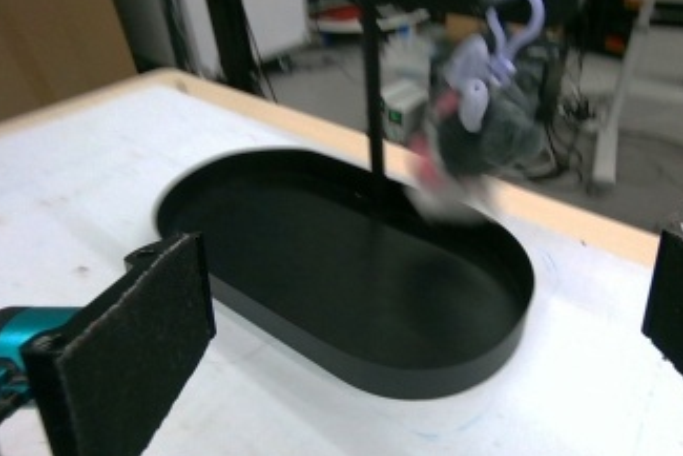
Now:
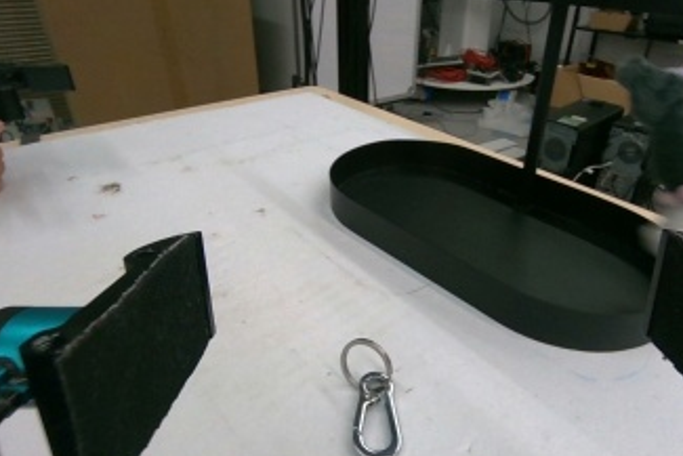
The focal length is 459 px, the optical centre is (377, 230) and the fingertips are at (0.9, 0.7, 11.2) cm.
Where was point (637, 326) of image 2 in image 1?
[489, 363]
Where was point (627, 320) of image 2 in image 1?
[474, 362]
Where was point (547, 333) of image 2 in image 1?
[389, 388]
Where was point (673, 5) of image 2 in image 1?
[471, 9]
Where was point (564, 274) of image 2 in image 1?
[417, 298]
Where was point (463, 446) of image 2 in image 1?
out of view
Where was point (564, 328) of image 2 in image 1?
[406, 384]
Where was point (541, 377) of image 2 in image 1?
[380, 445]
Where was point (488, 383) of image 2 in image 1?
out of view
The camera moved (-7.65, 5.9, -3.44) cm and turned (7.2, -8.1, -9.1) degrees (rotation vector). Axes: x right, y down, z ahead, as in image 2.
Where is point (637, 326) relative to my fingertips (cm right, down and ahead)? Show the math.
Same point in image 1: (489, 363)
Lens distortion: small
Corrected for the turn = (489, 363) rotated by (-7.2, 8.1, 9.1) degrees = (538, 459)
Shift in y = 459 − 326 = 133 px
Pixels from centre = 459 − 230 = 229 px
Depth = (focal length × move down − pixels from centre × move ahead) ÷ shift = (459 × 5.9 − 229 × (-3.44)) ÷ 133 = (2708.1 − (-787.76)) ÷ 133 = 3495.86 ÷ 133 = 26.3 cm
Right of the camera = (x − centre x) × depth ÷ focal length = (637 − 377) × 26.3 ÷ 459 = 14.9 cm
Down from the camera = (y − centre y) × depth ÷ focal length = (326 − 230) × 26.3 ÷ 459 = 5.5 cm
Offset = (right, down, depth) − fingertips = (14.9, 5.5, 26.3) − (0.9, 0.7, 11.2) = (14.0, 4.8, 15.1) cm
Between the fingers? no
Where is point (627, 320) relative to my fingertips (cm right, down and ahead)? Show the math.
Same point in image 1: (474, 362)
Lens distortion: small
Corrected for the turn = (474, 362) rotated by (-7.2, 8.1, 9.1) degrees = (521, 454)
Shift in y = 454 − 320 = 134 px
Pixels from centre = 454 − 230 = 224 px
Depth = (focal length × move down − pixels from centre × move ahead) ÷ shift = (459 × 5.9 − 224 × (-3.44)) ÷ 134 = (2708.1 − (-770.56)) ÷ 134 = 3478.66 ÷ 134 = 26.0 cm
Right of the camera ≈ 14.3 cm
Down from the camera ≈ 5.2 cm
Offset = (right, down, depth) − fingertips = (14.3, 5.2, 26.0) − (0.9, 0.7, 11.2) = (13.4, 4.5, 14.8) cm
Between the fingers? no
